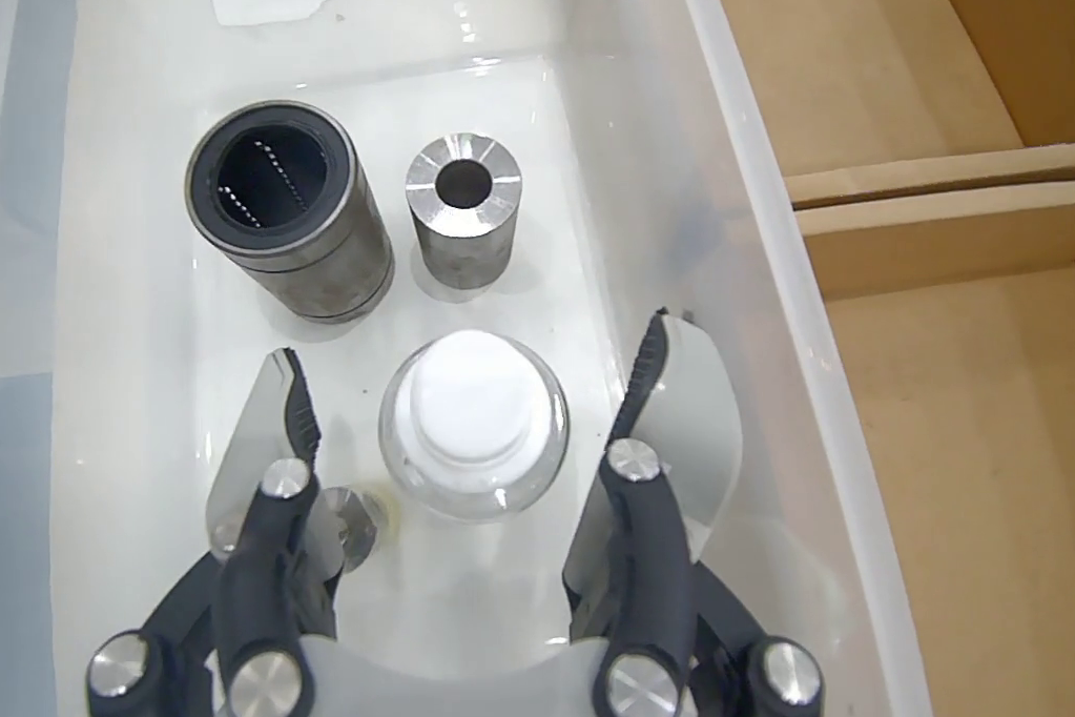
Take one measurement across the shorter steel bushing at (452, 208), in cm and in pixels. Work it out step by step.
Physical size ≈ 3.6 cm
Endpoints: (407, 200), (516, 220)
Apparent size = √((516 − 407)² + (220 − 200)²) = 111 px
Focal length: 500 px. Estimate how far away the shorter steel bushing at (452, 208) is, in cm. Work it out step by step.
Distance from the camera = focal length × physical size ÷ apparent size = 500 × 3.6 ÷ 111 = 16.2 cm
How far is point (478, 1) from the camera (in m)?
0.203
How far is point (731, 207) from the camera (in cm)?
11.8
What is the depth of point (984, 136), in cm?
21.7
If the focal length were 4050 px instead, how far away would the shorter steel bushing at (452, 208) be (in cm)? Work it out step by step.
Distance from the camera = focal length × physical size ÷ apparent size = 4050 × 3.6 ÷ 111 = 131.4 cm
